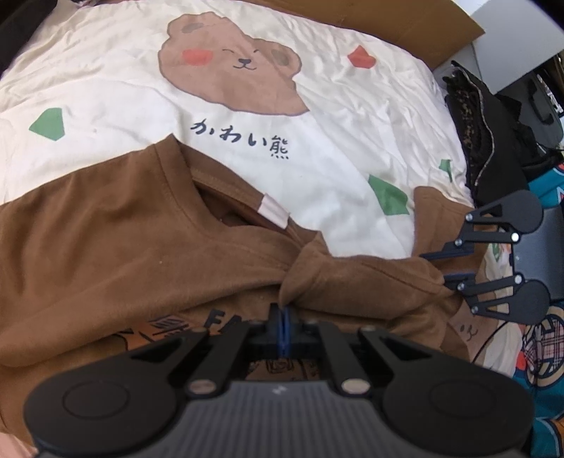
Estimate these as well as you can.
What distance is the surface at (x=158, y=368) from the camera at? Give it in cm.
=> 6.2 cm.
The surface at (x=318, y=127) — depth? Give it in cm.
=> 27.3 cm.
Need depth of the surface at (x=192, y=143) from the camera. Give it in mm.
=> 230 mm.
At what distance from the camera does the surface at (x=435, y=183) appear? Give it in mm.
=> 336 mm.
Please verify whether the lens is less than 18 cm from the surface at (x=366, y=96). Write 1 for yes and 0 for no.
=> 0
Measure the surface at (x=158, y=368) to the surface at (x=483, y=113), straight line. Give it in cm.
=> 53.8 cm.
